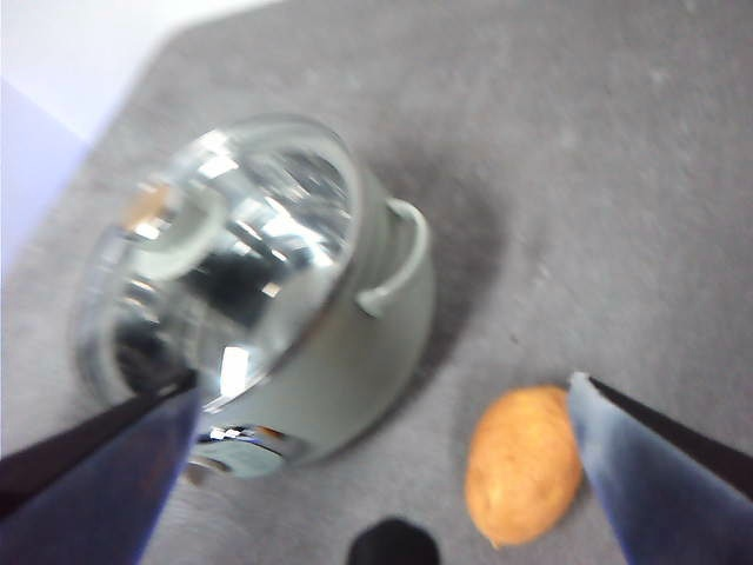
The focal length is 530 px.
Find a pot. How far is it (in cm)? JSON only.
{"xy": [331, 377], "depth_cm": 31.5}
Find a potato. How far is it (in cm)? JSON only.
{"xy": [524, 465], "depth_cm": 28.0}
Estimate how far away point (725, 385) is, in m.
0.309
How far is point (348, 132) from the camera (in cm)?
57.6
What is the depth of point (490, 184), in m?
0.457
